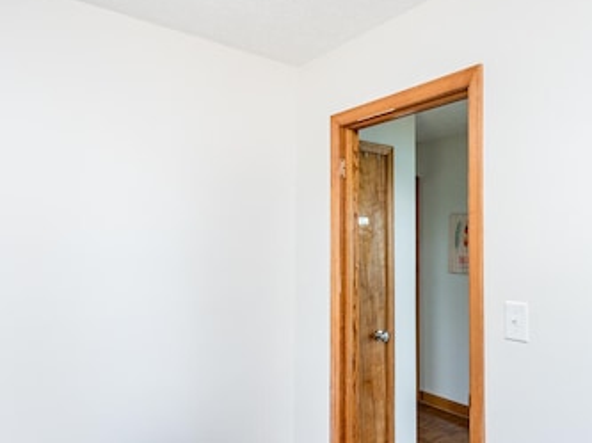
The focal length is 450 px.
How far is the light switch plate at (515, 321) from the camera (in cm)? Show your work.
Endpoints: (516, 301), (516, 341)
Real span ≈ 14.0 cm
Apparent span = 341 - 301 = 40 px
Distance = focal length * real span / apparent span = 450 * 14.0 / 40 = 157.5 cm
